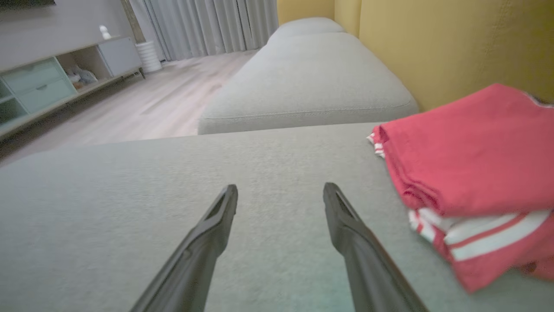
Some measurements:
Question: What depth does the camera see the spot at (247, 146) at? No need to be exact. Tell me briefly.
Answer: Maybe 12 in.

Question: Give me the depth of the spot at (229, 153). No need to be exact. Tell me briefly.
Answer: 12 in.

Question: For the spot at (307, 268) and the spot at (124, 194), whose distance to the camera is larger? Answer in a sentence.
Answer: The spot at (124, 194) is further away.

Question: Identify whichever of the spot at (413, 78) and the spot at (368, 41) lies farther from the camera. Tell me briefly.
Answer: The spot at (368, 41), I'd say.

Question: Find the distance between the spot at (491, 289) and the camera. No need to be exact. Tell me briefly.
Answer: About 5 in.

